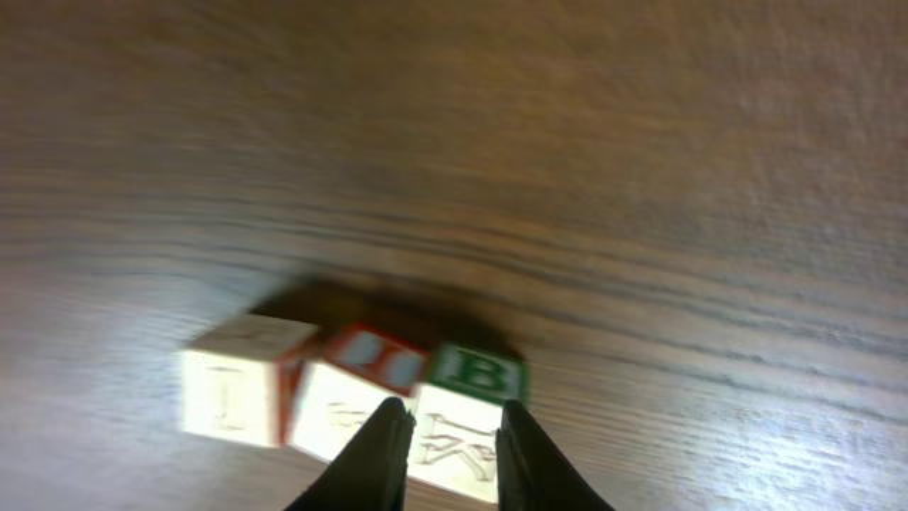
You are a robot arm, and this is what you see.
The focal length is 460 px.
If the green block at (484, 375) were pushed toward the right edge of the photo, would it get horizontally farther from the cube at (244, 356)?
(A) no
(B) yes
(B)
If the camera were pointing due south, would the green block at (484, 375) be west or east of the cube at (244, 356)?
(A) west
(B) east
(A)
